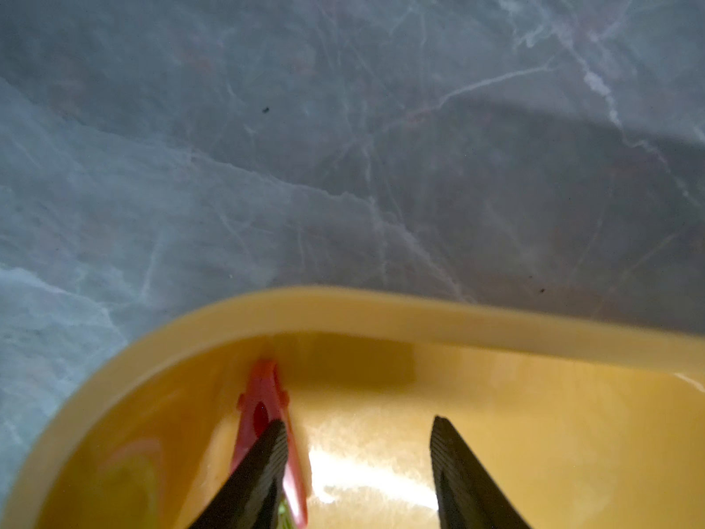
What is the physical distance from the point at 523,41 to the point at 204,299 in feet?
0.47

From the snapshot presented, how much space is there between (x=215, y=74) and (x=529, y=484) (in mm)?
184

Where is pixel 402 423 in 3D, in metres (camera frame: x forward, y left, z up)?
(0.111, -0.019, -0.056)

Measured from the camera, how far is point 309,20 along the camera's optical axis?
102mm

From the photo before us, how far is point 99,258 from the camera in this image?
107mm

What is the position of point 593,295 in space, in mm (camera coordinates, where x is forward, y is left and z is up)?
(112, -95, -11)

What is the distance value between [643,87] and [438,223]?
9.1 centimetres

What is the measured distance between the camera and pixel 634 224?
0.11m

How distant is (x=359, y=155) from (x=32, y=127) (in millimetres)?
109

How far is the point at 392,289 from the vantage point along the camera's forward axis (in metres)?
0.11

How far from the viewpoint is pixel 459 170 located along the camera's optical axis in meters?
0.11

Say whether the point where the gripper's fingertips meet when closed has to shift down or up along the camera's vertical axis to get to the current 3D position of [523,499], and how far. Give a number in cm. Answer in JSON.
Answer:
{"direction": "down", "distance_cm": 3.7}

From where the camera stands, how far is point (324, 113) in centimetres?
10.5

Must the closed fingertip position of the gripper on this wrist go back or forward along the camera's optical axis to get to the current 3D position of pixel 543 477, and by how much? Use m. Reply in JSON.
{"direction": "forward", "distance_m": 0.018}

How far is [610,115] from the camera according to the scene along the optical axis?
0.351 feet

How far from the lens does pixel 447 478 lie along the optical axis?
0.08m

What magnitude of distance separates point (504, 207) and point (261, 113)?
0.09 metres

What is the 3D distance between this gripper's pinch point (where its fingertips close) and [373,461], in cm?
2.5

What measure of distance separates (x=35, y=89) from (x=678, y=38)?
0.23 metres

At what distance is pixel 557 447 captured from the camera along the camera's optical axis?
111mm

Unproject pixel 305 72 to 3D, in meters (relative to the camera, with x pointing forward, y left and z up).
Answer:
(0.103, 0.016, 0.062)

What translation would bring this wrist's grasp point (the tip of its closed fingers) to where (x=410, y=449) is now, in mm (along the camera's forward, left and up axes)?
(17, -18, -16)
